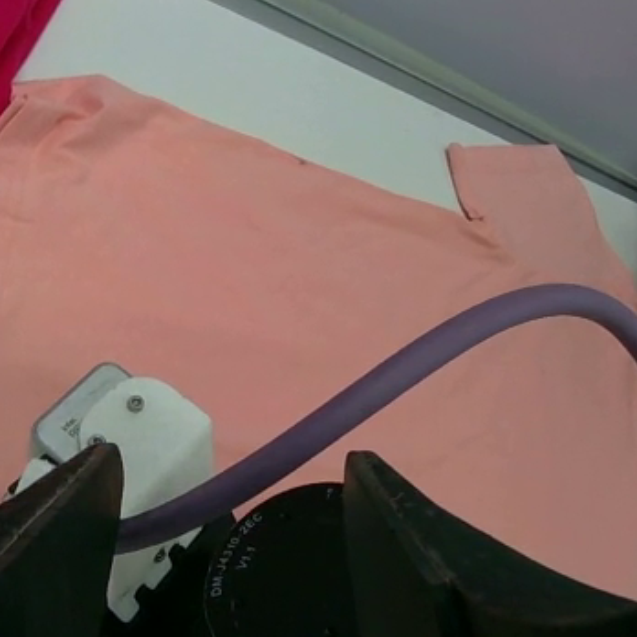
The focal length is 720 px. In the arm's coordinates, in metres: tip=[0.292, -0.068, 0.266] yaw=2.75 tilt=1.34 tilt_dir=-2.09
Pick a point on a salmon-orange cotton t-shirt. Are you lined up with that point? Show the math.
Salmon-orange cotton t-shirt: pixel (143, 237)
Spot straight below the gripper: (3, 600)
Offset right in the image ≈ 0.051 m
Offset up in the image ≈ 0.225 m
Image right, in the arm's axes = (cos(yaw), sin(yaw)) = (cos(2.75), sin(2.75)) = (-0.924, 0.382)
Image up, in the arm's axes = (-sin(yaw), cos(yaw)) = (-0.382, -0.924)
Move = offset right × image right + offset up × image up = 0.051 × (-0.924, 0.382) + 0.225 × (-0.382, -0.924) = (-0.133, -0.188) m
New position = tip + move = (0.292, -0.068) + (-0.133, -0.188) = (0.159, -0.256) m
Length of the move = √((-0.133)² + (-0.188)²) = 0.230 m
Lined up (within 0.02 m)? 0.230 ≥ 0.02, so no
